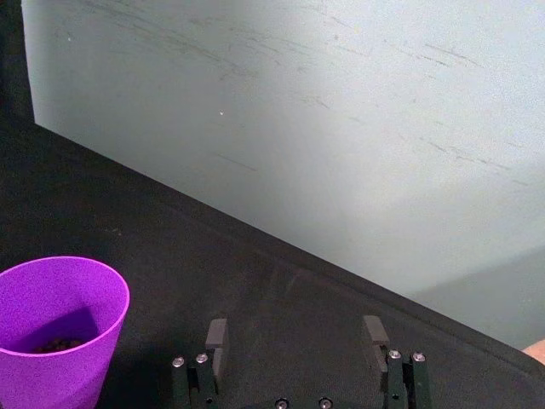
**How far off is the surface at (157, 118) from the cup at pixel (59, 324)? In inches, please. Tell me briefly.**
Looks like 25.5in.

